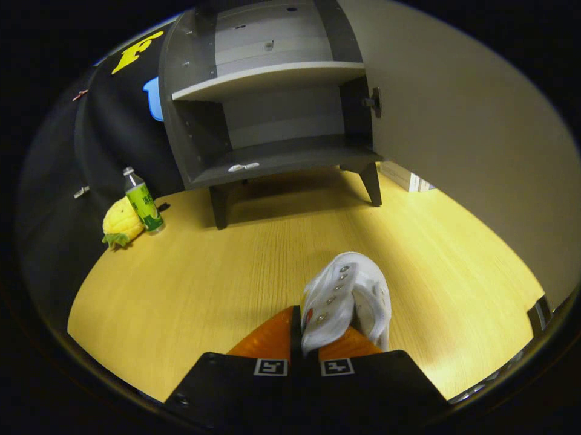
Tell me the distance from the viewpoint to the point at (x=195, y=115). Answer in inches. Roughly 13.0 in.
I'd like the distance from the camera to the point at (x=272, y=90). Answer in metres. Roughly 0.405 m.
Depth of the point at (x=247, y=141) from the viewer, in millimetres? 545 mm from the camera.
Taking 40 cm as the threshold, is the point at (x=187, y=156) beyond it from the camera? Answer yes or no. No.
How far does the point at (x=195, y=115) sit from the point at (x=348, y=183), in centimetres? Best guess: 41.7 cm.
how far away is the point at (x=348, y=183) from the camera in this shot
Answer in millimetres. 497 mm from the camera.
